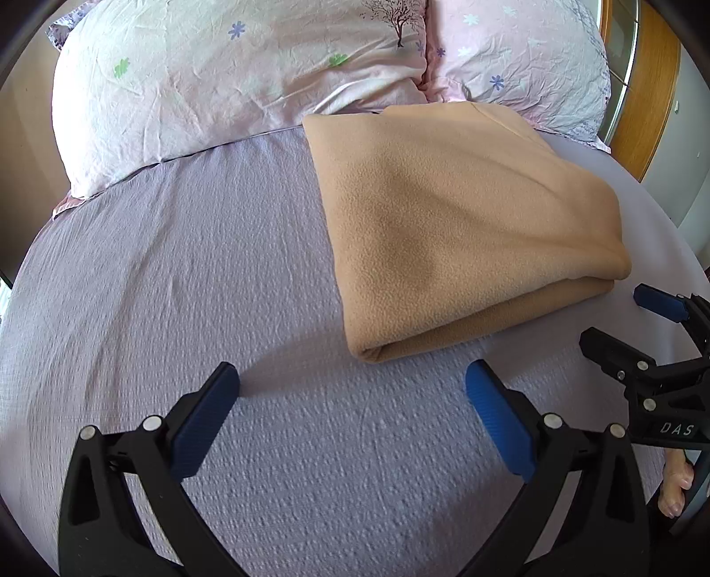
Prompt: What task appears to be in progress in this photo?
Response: A tan piece of fabric appears to be being folded on a bed.

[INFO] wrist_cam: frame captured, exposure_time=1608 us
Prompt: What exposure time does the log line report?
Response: 1608 us

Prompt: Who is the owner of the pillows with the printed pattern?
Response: The photo does not show who owns the pillows, so this cannot be determined.

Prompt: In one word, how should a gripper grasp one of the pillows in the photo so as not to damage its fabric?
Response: Gently

Prompt: What's the length of the vector from point (x=214, y=327) to the lilac bed sheet seen at (x=200, y=289), in centimetres?
Response: About 3 cm.

